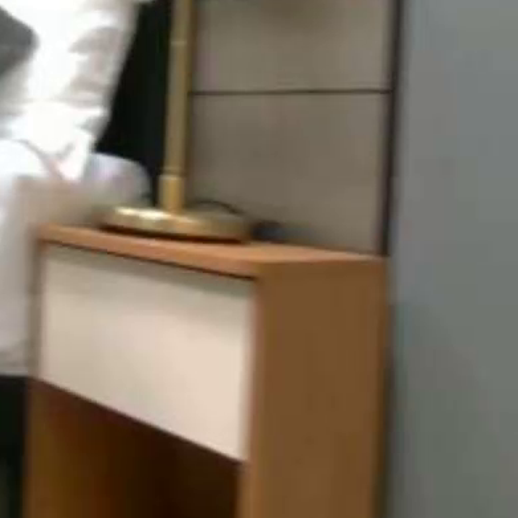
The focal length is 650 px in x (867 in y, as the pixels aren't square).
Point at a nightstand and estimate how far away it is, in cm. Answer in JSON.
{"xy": [204, 411], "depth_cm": 70.4}
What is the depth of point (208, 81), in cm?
110.9
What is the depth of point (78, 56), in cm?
101.0
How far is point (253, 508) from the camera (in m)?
0.672
